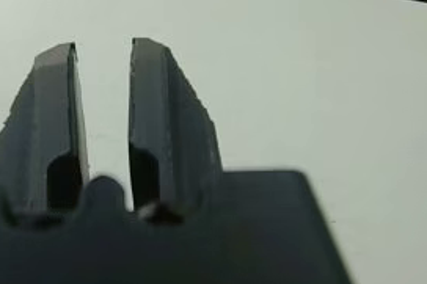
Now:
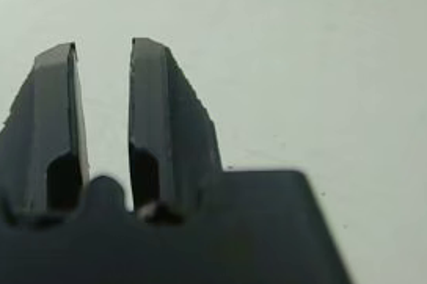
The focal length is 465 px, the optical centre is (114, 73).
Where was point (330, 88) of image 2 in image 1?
[319, 110]
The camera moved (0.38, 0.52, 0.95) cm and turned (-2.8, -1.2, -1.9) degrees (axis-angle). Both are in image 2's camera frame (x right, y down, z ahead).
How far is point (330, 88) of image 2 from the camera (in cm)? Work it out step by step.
Match in image 1: (319, 110)
Lens distortion: small
Without the rotation = (319, 110) rotated by (2.8, 1.2, 1.9) degrees = (329, 94)
Disparity in y = 94 - 88 = 6 px, too small to triangulate
Depth ~ 32.0 cm
